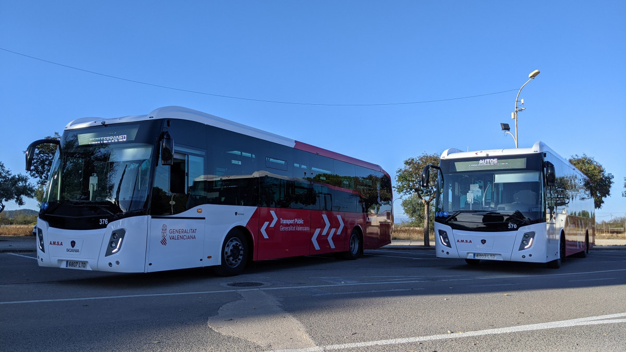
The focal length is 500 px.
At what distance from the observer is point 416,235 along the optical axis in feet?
146

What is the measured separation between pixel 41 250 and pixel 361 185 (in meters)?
10.7

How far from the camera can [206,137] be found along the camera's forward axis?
34.4 feet

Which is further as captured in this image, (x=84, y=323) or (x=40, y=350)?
(x=84, y=323)

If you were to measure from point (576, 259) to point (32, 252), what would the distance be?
20732 millimetres

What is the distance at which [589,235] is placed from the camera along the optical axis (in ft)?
68.6

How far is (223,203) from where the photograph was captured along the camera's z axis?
10727 mm

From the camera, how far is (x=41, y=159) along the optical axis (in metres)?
30.4

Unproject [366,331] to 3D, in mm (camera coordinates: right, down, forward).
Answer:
(629, 1811, 5805)

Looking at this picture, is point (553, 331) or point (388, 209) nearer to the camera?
point (553, 331)

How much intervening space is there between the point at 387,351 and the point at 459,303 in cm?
326

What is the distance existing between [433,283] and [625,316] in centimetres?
401

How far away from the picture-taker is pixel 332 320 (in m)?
6.39

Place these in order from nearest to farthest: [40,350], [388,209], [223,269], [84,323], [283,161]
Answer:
[40,350]
[84,323]
[223,269]
[283,161]
[388,209]

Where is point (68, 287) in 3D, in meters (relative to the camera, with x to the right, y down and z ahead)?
(-4.44, 2.03, 9.05)

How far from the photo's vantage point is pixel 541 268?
47.9ft

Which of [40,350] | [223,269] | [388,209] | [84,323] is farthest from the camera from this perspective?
[388,209]

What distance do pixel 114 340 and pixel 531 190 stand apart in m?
10.8

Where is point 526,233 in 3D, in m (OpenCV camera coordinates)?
(5.26, 1.41, 12.27)

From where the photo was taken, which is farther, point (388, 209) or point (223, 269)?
point (388, 209)

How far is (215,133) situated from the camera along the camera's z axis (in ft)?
35.3

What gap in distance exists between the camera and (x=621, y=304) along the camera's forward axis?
7957mm

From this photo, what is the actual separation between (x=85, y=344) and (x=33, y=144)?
5.87 metres
